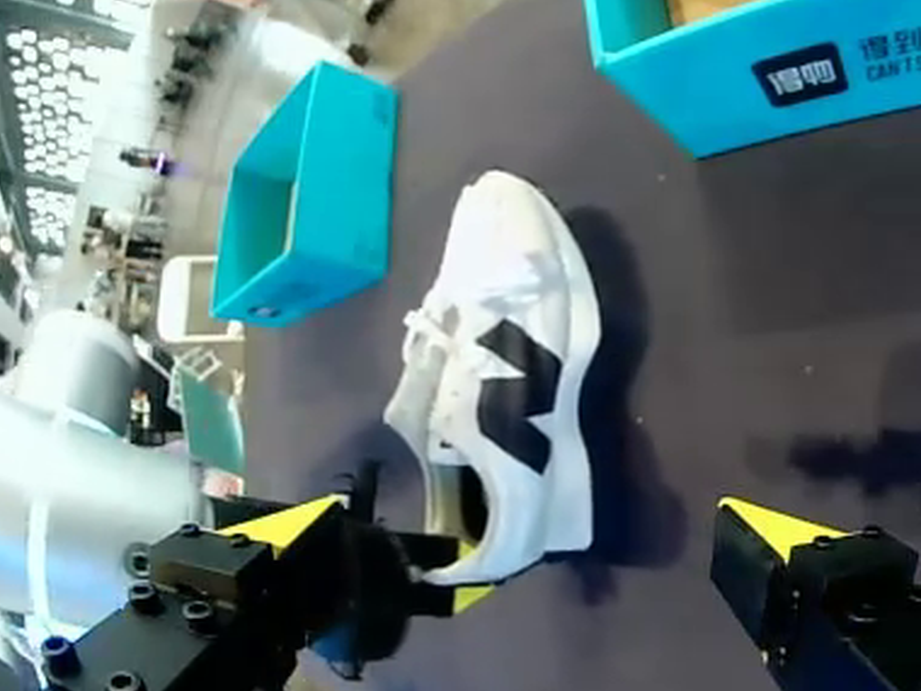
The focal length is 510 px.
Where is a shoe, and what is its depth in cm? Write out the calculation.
Pixel: (502, 338)
Endpoints: (402, 376), (579, 383)
Apparent size = sqrt((579 - 402)^2 + (383 - 376)^2) = 177 px
Real size ≈ 11.7 cm
Depth = focal length * real size / apparent size = 510 * 11.7 / 177 = 33.7 cm
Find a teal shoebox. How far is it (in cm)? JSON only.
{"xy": [309, 204], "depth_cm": 55.2}
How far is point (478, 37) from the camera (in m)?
0.59
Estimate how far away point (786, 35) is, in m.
0.22
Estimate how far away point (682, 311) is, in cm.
37.1
